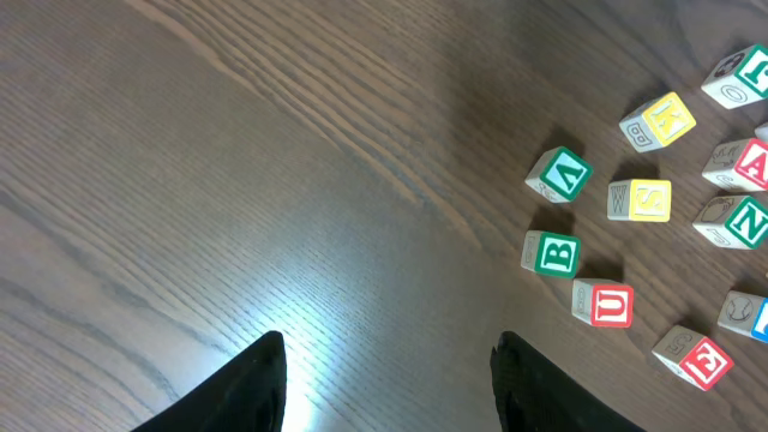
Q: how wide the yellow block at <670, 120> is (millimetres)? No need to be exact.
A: About 29 mm across.
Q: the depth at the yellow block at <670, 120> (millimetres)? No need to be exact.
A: Its depth is about 281 mm.
